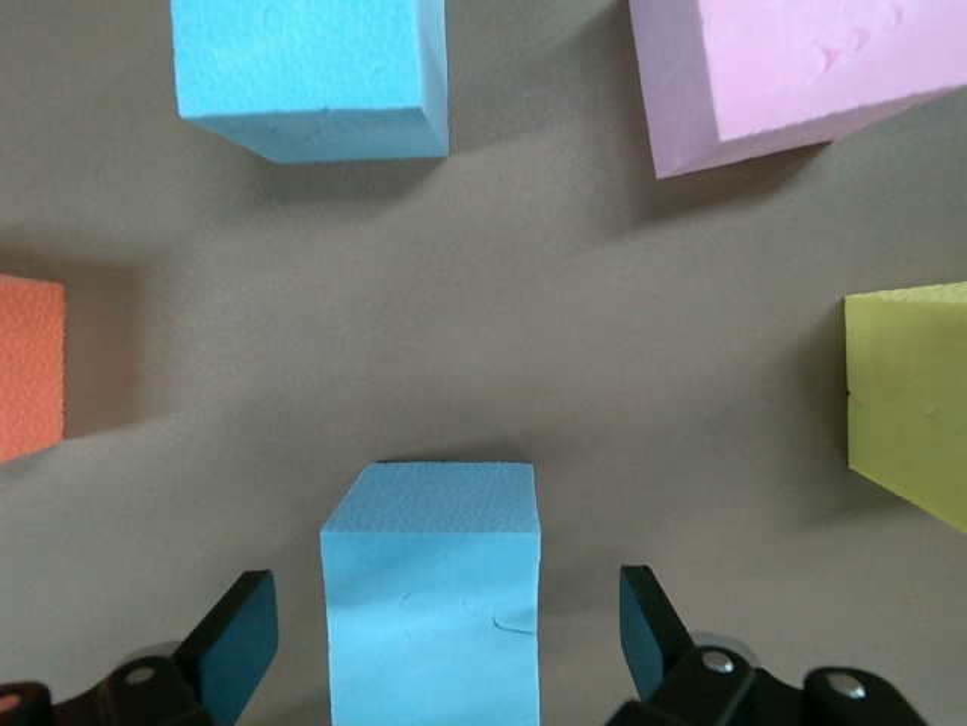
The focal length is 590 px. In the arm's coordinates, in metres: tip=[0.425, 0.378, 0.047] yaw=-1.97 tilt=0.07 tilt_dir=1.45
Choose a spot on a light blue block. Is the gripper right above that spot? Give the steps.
Light blue block: at (432, 596)
Going straight down, the gripper lands at: (448, 578)
Error right in the picture: about -0.003 m
Error up in the picture: about 0.000 m
Picture right, in the arm's axes = (cos(yaw), sin(yaw)) = (cos(-1.97), sin(-1.97)) = (-0.389, -0.921)
Picture up, in the arm's axes = (-sin(yaw), cos(yaw)) = (0.921, -0.389)
Move = error right * picture right + error up * picture up = -0.003 * (-0.389, -0.921) + 0.000 * (0.921, -0.389) = (0.001, 0.003) m
Goal = tip + move = (0.425, 0.378) + (0.001, 0.003) = (0.426, 0.381) m
Length of the move = sqrt(0.001^2 + 0.003^2) = 0.003 m
Lined up (within 0.02 m)? 0.003 < 0.02, so yes
